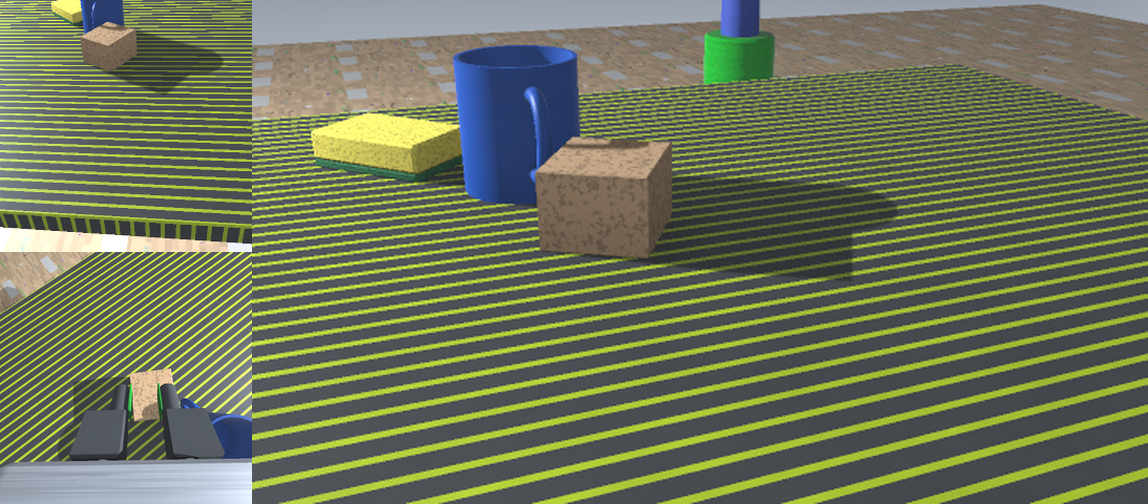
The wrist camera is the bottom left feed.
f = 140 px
- depth order the spot at (220, 344) vs the spot at (152, 395) - farther: The spot at (220, 344).
- the spot at (1, 346) to the box at (148, 392) dist: 34 cm.
- distance camera to the box at (148, 392): 21 cm.
